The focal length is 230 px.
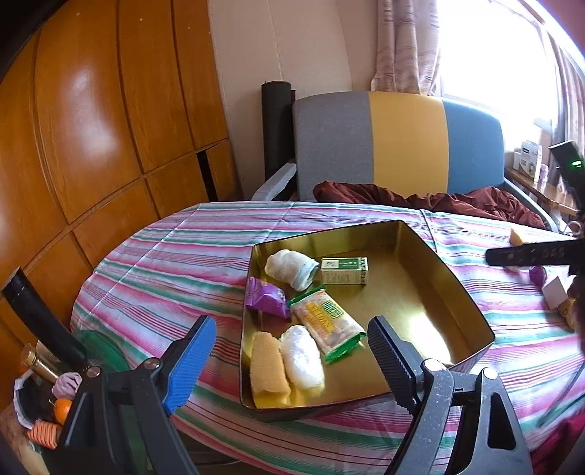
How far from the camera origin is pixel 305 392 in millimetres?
208

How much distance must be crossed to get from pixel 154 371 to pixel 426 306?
0.32 metres

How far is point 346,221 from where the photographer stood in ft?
1.60

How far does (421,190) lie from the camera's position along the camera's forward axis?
89.2 centimetres

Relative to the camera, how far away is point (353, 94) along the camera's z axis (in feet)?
2.71

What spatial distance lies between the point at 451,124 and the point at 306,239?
97.9 centimetres

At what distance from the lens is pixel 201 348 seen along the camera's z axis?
0.09m

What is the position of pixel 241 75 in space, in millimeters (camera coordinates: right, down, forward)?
(-305, -1103, 1024)

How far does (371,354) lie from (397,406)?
73mm

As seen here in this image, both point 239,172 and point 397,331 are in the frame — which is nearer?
point 397,331

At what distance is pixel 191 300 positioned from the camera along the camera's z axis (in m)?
0.35

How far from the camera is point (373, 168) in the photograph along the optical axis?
923 mm

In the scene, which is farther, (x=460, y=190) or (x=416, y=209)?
(x=460, y=190)

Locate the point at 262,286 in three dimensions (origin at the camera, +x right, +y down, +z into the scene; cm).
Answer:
(-3.9, 4.2, 30.4)

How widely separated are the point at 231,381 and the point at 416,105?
117.5 centimetres

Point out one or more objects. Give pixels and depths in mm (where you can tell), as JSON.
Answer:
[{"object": "green-edged biscuit packet", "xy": [327, 325], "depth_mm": 253}, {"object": "purple packet", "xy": [264, 297], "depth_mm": 291}, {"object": "white roll", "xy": [290, 268], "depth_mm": 331}, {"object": "green-white box", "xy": [343, 270], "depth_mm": 320}, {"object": "cluttered bin", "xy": [48, 402]}, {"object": "orange roll", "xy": [267, 367], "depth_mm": 182}]

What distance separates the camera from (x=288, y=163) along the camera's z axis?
1058 millimetres

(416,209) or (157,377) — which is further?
(416,209)
